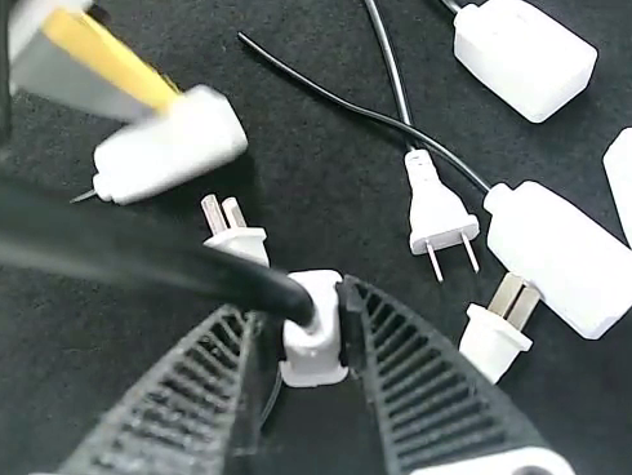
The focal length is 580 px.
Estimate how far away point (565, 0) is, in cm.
24.7
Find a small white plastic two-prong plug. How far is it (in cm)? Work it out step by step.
Position in the image: (443, 223)
Endpoints: (410, 216), (468, 214)
Apparent span = sqrt((468 - 410)^2 + (216 - 214)^2) = 58 px
Real span: about 2.0 cm
Depth = focal length * real span / apparent span = 580 * 2.0 / 58 = 20.0 cm
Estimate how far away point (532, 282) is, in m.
0.190
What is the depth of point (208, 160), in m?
0.215
